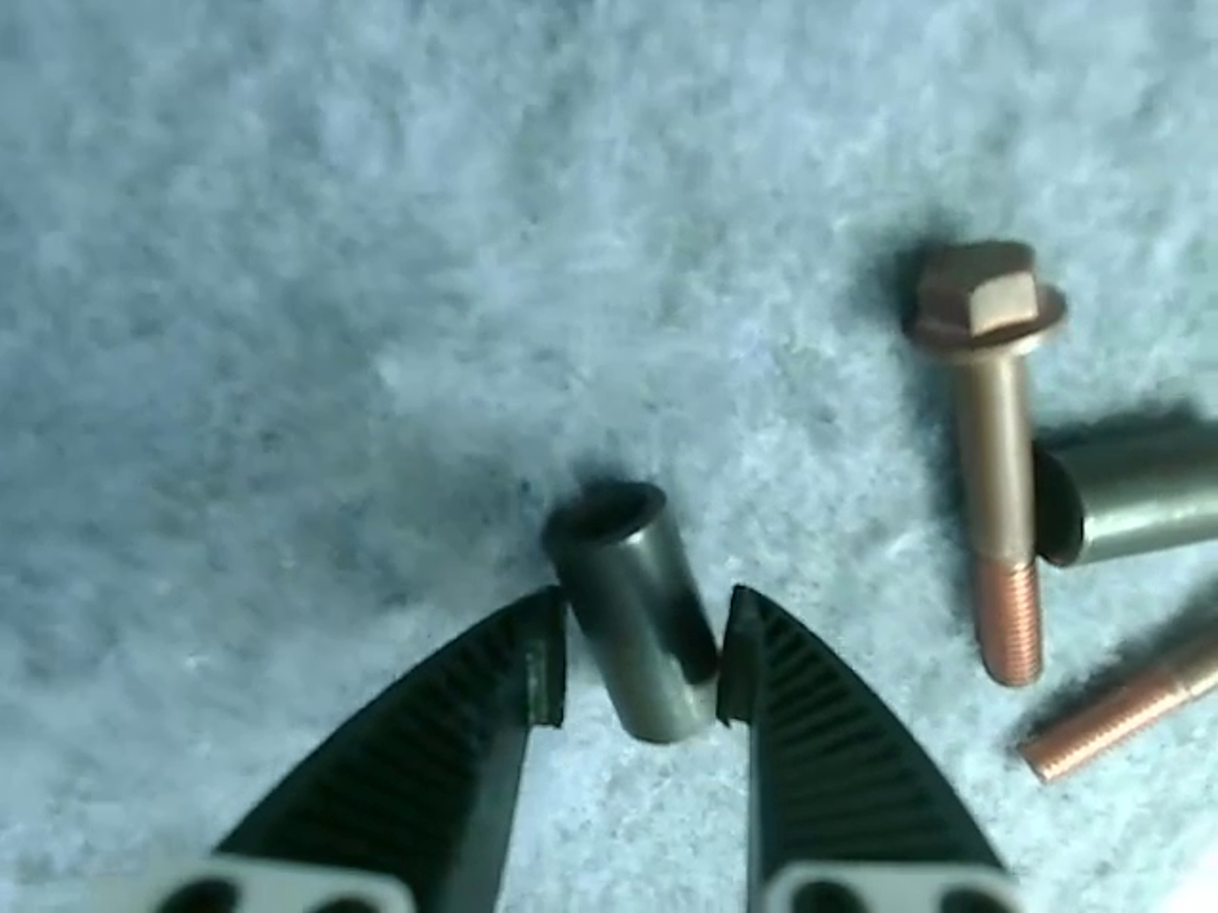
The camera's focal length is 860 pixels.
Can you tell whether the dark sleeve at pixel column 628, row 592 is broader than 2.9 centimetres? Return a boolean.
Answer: False
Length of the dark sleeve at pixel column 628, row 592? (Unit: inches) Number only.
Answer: 1.5
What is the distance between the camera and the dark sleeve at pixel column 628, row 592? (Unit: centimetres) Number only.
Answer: 11.2
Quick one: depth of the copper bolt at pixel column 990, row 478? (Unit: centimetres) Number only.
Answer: 12.6
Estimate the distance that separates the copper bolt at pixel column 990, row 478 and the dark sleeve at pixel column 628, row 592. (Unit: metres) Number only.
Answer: 0.057
